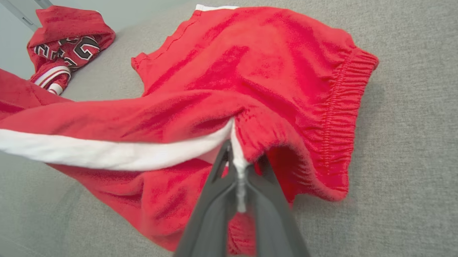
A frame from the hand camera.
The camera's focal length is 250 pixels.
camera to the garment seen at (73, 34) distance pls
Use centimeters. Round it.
44
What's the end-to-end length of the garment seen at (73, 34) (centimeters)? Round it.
14
